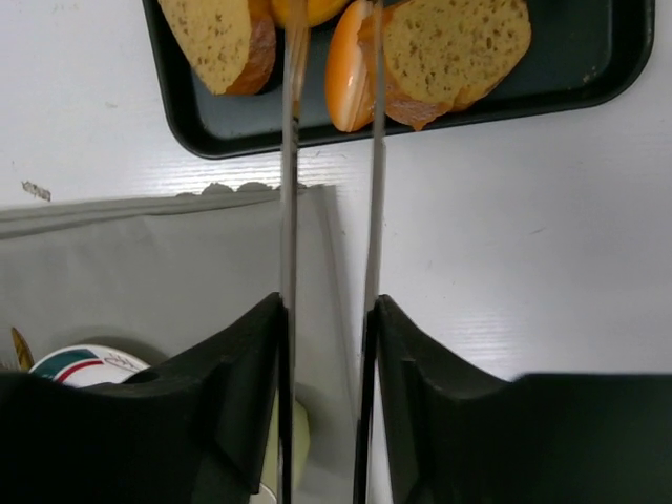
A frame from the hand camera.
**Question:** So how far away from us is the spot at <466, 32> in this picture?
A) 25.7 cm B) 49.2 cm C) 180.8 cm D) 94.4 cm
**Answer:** A

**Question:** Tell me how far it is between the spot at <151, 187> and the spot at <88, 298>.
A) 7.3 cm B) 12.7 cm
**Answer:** B

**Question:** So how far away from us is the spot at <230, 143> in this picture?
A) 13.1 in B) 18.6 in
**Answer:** A

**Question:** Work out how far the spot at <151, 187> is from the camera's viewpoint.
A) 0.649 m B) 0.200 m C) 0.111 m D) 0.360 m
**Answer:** D

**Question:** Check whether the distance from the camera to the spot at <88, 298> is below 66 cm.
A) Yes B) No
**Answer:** A

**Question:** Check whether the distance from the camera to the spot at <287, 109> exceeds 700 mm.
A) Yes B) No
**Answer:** B

